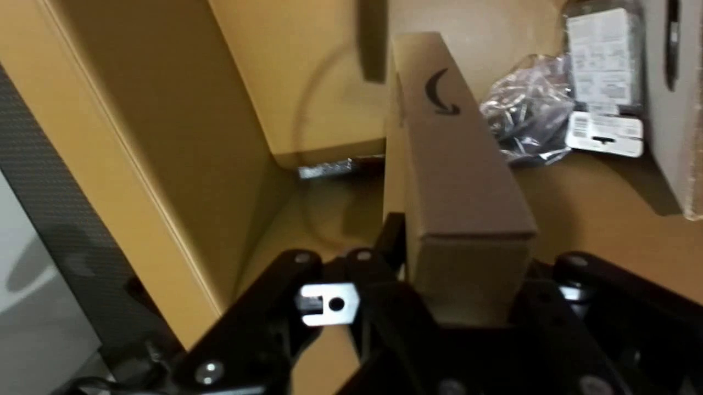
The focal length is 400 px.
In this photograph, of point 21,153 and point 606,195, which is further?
point 21,153

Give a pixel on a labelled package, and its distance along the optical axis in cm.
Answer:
(601,60), 46.5 cm

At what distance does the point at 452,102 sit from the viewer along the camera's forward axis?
0.456 feet

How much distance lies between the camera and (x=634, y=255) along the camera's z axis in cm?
40.2

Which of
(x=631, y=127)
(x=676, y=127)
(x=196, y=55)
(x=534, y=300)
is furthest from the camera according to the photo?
(x=196, y=55)

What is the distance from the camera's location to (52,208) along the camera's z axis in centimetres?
151.1

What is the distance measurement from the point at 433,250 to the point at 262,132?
2.075ft

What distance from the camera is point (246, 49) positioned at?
609mm

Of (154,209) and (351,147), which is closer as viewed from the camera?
(154,209)

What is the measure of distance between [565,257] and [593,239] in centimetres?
36.2

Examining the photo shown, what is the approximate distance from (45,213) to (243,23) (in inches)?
55.76

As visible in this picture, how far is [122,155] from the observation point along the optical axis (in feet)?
1.456

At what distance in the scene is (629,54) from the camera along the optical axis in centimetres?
43.3

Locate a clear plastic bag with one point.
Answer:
(527, 106)

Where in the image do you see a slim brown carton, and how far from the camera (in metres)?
[466,159], 0.110 metres

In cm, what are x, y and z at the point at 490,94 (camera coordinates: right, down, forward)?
(18.6, -14.3, 54.9)

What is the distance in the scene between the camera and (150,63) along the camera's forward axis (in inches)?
18.81

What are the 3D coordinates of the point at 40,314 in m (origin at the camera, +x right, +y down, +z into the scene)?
(-1.229, 0.456, 1.587)

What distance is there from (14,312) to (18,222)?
0.336 metres

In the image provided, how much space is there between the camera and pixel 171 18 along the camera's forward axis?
1.706ft
